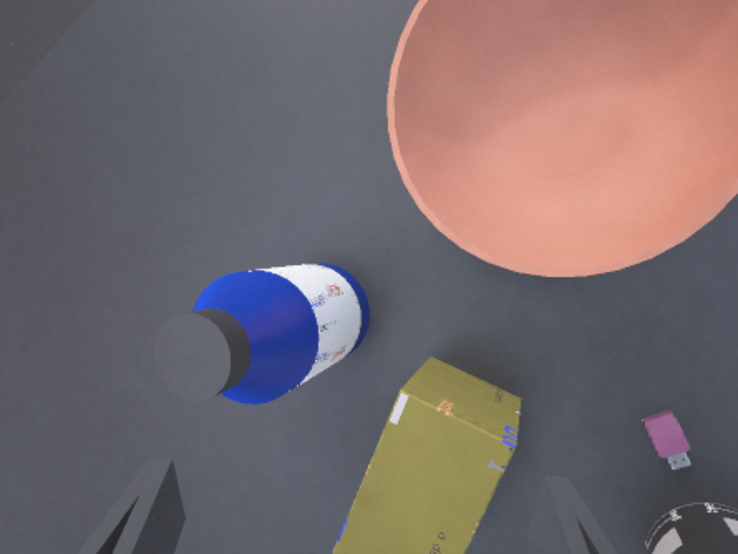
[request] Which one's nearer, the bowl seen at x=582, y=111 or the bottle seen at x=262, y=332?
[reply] bottle
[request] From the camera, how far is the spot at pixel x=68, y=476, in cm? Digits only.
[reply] 35.1
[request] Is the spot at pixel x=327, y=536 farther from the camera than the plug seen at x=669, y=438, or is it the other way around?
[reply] spot at pixel x=327, y=536
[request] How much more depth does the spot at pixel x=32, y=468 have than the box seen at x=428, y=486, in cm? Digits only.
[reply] 15.0
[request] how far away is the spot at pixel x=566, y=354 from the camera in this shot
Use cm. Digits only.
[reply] 25.4
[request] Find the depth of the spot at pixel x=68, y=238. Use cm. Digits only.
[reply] 33.7
